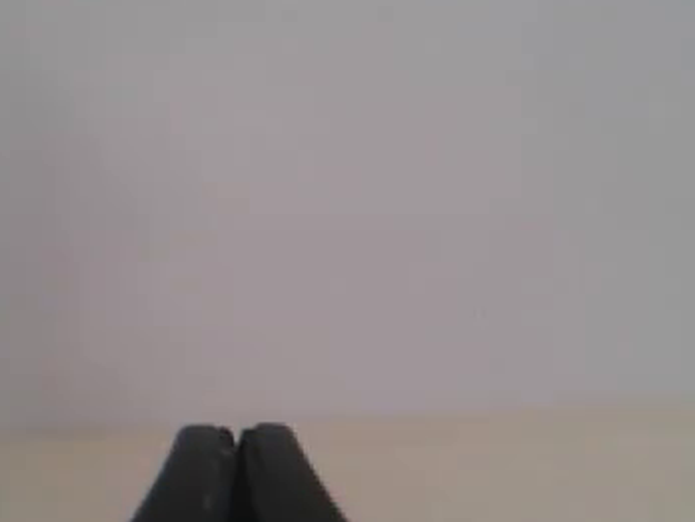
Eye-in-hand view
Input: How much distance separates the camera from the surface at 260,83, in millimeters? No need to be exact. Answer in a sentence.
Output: The camera is 664 millimetres from the surface at 260,83.
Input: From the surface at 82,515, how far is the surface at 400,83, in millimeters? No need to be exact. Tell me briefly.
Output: Around 366 millimetres, point to point.
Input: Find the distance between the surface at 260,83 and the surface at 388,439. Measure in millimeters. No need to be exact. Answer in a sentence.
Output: It's about 280 millimetres.
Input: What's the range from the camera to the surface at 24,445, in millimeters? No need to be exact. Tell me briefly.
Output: Approximately 769 millimetres.
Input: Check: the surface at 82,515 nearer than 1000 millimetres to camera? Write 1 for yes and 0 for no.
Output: 1
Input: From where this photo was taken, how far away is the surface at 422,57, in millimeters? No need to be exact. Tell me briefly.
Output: 659 millimetres or so.
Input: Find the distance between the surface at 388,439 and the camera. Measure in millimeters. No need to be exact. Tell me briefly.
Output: Maybe 746 millimetres.
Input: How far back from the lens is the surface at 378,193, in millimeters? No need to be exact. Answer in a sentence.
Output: I'd estimate 699 millimetres.
